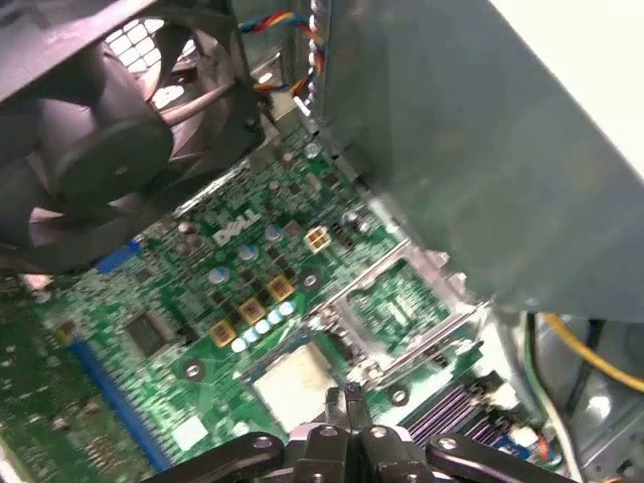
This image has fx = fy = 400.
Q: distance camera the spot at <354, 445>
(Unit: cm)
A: 11.1cm
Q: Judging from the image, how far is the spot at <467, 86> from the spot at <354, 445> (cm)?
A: 10.0cm
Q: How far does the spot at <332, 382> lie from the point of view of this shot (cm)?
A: 19.8cm
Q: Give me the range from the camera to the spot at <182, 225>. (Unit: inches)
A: 7.9in
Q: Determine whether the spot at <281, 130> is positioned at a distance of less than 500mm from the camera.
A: yes
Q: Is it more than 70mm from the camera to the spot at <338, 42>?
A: yes
